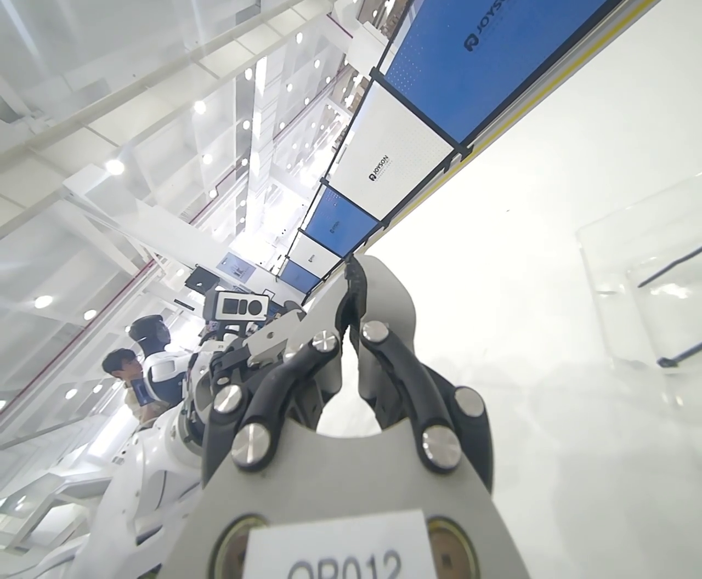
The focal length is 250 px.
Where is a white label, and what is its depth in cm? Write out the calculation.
Position in the image: (388, 545)
Edges: (247, 544), (429, 544)
Size in the image = 429 - 247 = 182 px
Actual size ≈ 3.3 cm
Depth = focal length * actual size / size in the image = 250 * 3.3 / 182 = 4.5 cm
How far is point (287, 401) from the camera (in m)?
0.069
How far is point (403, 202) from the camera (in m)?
2.654
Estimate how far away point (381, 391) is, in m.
0.085
